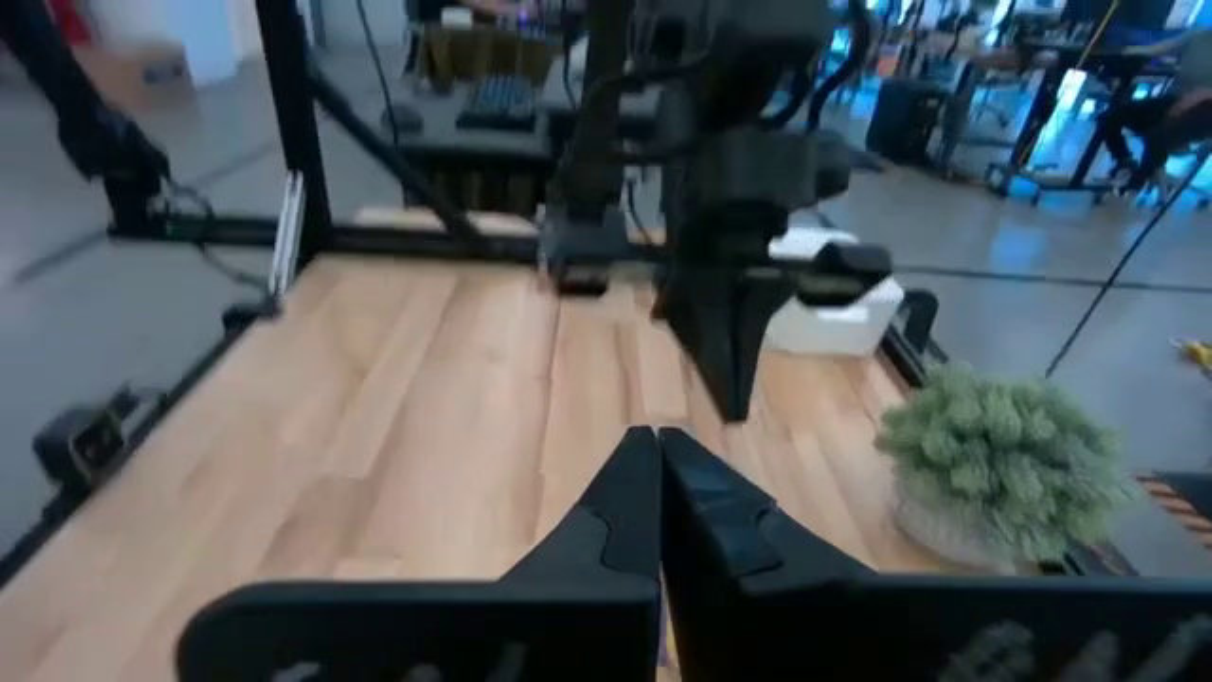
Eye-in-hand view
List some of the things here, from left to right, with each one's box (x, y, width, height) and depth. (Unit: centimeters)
- cardboard box: [72, 42, 121, 68], 414.1 cm
- black desk: [398, 83, 161, 133], 115.1 cm
- cardboard box: [419, 25, 142, 62], 179.1 cm
- black keyboard: [456, 76, 80, 55], 131.3 cm
- black computer tower: [865, 78, 84, 85], 479.2 cm
- green potted plant: [877, 366, 257, 206], 40.5 cm
- black office chair: [971, 70, 59, 59], 458.2 cm
- black desk: [985, 42, 168, 161], 410.7 cm

